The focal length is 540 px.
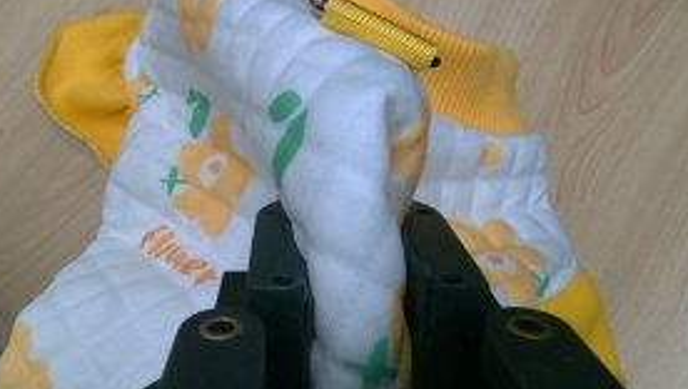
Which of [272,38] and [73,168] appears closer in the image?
[272,38]

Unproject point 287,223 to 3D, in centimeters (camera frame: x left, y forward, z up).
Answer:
(1.0, 9.7, -0.5)

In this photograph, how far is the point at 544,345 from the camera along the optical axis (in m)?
0.07

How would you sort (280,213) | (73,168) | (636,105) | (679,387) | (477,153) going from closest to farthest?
(280,213) < (477,153) < (679,387) < (73,168) < (636,105)

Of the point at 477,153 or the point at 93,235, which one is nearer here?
the point at 477,153

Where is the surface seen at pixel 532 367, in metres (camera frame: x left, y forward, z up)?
(-0.022, 0.066, -0.021)

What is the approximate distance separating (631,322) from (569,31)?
6.58 inches

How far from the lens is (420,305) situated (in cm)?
8.3

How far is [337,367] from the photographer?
0.08 metres

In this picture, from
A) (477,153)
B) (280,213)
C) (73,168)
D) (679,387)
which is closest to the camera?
(280,213)

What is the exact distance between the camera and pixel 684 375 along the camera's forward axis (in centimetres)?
27.2

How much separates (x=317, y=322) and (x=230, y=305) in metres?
0.01

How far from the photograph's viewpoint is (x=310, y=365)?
0.273 feet

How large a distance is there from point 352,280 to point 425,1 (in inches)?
11.35

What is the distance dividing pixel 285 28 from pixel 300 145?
2.3cm

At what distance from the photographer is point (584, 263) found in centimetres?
28.7

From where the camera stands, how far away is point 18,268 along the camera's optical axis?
0.28 meters

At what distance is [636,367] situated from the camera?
272 mm

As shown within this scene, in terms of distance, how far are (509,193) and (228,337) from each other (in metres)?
0.11

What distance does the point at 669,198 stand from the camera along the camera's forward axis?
0.30 meters

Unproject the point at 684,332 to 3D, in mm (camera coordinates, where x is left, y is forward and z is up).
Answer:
(-164, 278, -68)

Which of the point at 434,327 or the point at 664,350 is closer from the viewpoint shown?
the point at 434,327
